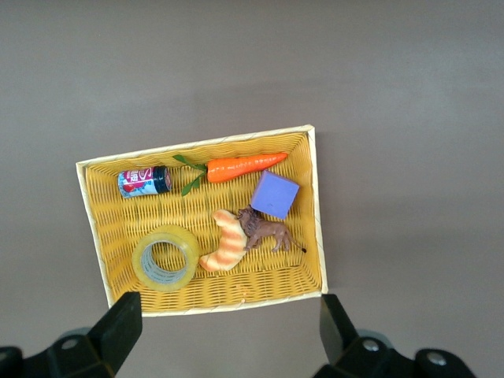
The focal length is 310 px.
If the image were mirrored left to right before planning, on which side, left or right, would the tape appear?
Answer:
right
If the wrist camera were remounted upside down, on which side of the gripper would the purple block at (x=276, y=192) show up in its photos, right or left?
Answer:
left
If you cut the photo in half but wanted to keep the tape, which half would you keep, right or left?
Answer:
left
